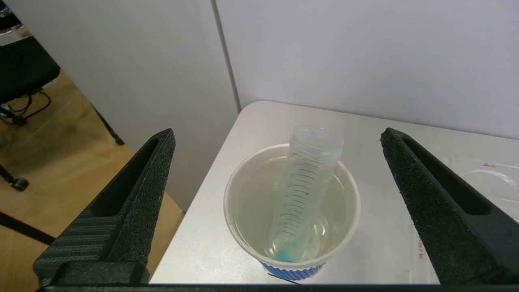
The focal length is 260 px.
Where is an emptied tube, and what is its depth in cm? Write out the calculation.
Pixel: (301, 194)
Edges: (280, 189), (322, 199)
Size in the image = √((322 − 280)² + (199 − 189)²) = 43 px
Actual size ≈ 2.9 cm
Depth = focal length × actual size / size in the image = 260 × 2.9 / 43 = 17.5 cm
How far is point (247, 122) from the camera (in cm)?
33.4
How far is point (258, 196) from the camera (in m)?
0.190
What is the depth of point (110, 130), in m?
1.510
